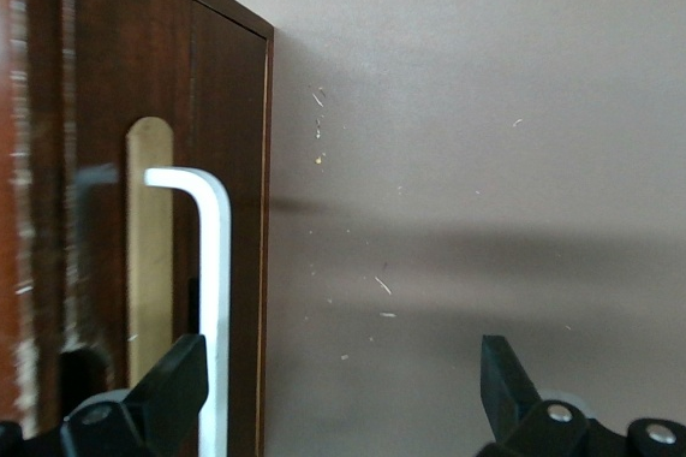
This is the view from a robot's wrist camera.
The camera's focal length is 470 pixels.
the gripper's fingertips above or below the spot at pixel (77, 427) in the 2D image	above
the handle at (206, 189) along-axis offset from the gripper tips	1.7 cm
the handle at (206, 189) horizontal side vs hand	left
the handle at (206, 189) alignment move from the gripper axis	5.3 cm left, then 5.5 cm up
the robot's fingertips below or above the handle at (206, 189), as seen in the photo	below
